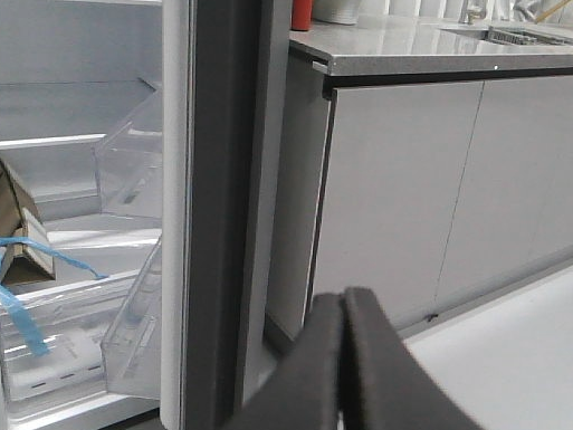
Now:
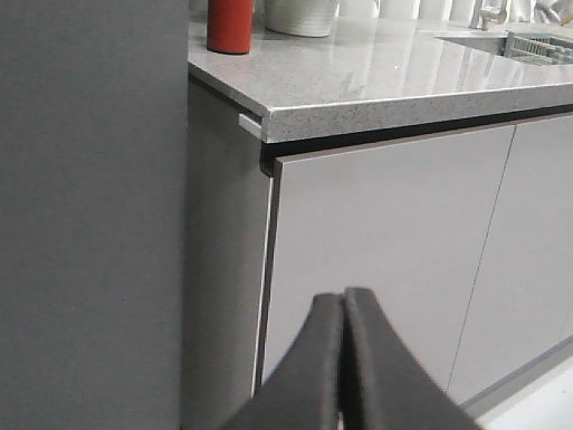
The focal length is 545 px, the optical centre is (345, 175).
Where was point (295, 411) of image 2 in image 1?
on the gripper
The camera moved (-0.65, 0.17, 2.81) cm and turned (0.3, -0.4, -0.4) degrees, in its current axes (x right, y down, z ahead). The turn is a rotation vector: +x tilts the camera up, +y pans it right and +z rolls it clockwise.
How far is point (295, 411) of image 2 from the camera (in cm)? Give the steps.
Same point in image 1: it moves with the camera, so can't triangulate
Depth ≈ 7.1 cm
